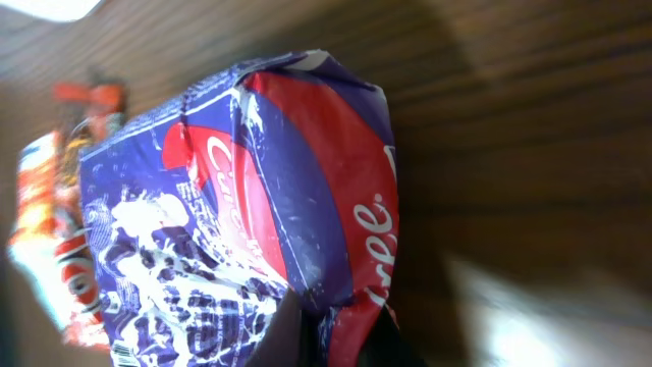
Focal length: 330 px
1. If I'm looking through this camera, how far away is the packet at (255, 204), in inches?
~3.0in.
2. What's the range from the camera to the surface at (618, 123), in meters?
~0.071m.
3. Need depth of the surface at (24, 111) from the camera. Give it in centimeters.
~31.3cm.
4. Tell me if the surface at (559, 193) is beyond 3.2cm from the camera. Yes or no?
Yes.
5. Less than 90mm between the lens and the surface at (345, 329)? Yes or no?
Yes.
